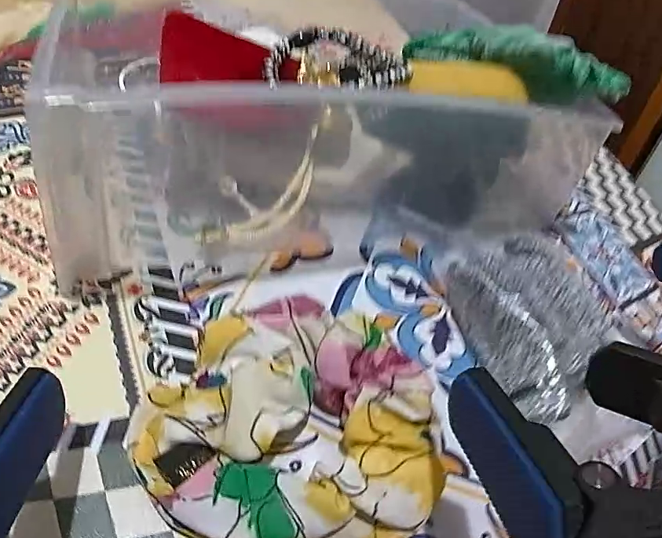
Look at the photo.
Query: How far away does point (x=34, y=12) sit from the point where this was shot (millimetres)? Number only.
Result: 420
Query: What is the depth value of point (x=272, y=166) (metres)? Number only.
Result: 0.147
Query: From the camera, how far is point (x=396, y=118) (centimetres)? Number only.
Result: 14.9
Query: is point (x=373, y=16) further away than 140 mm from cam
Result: Yes.
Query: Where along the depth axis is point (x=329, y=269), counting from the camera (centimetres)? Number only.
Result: 19.1
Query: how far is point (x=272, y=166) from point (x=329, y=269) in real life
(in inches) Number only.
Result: 2.2
